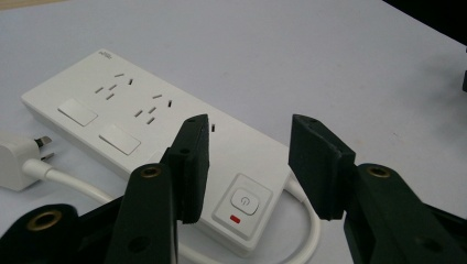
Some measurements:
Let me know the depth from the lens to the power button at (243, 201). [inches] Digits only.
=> 6.3
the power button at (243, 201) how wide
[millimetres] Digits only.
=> 13
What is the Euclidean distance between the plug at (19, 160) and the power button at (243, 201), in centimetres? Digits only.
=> 14.8
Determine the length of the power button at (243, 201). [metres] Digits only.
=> 0.019
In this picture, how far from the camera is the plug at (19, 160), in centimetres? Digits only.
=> 15.3
